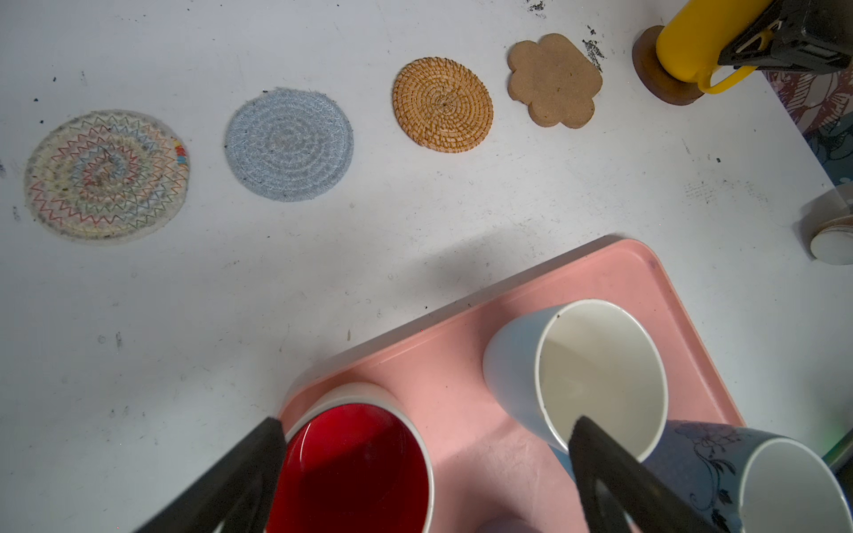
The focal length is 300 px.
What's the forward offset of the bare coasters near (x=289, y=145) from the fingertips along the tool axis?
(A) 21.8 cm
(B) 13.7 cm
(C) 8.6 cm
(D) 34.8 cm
(A) 21.8 cm
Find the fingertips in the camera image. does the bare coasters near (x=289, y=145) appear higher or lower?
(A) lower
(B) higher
(B) higher
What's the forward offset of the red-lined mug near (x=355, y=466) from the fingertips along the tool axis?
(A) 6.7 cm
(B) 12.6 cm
(A) 6.7 cm
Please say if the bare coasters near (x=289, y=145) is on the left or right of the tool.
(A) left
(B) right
(A) left
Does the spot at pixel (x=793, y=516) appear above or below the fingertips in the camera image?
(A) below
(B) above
(A) below
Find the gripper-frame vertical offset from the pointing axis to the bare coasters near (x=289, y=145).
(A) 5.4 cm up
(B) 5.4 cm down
(A) 5.4 cm up
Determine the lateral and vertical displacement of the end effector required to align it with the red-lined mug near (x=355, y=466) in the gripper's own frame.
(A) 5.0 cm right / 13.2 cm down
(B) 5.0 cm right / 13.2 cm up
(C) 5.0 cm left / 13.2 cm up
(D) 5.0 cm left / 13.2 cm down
(D) 5.0 cm left / 13.2 cm down
